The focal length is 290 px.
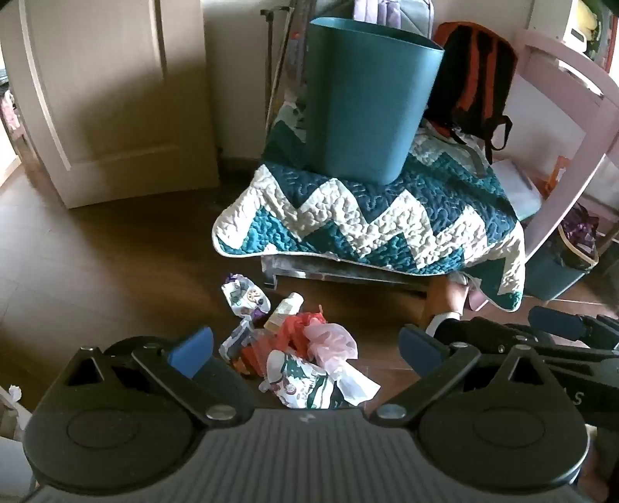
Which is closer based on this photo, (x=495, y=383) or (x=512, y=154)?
(x=495, y=383)

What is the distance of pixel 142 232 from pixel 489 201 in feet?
3.552

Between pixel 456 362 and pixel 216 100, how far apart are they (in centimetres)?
103.0

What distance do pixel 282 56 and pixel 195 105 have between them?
0.319 metres

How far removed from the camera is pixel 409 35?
43.4 centimetres

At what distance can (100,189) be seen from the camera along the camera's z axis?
95.6 cm

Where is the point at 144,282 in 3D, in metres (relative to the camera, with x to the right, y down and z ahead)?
(-0.508, 0.079, 0.817)

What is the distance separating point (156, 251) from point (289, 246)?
0.529 meters

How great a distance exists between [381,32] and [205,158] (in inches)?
28.83

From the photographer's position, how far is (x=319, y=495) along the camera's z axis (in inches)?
1.45

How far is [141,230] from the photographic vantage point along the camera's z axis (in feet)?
3.084

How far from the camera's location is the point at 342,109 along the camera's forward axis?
1.376 ft

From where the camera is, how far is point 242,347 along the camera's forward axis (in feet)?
2.257

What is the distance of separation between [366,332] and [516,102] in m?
0.939

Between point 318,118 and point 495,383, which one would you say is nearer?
point 495,383

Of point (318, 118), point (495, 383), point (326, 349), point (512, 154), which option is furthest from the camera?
point (512, 154)

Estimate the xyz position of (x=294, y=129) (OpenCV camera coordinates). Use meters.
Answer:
(-0.023, -0.308, 0.651)

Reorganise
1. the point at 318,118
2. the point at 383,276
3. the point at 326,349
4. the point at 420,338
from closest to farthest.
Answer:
the point at 420,338
the point at 318,118
the point at 326,349
the point at 383,276

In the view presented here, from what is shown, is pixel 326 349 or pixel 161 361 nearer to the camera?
pixel 161 361

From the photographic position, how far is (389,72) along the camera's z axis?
350mm

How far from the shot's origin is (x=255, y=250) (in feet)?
2.072

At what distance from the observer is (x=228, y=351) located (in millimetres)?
666

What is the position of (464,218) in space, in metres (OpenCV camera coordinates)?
(0.327, -0.081, 0.523)
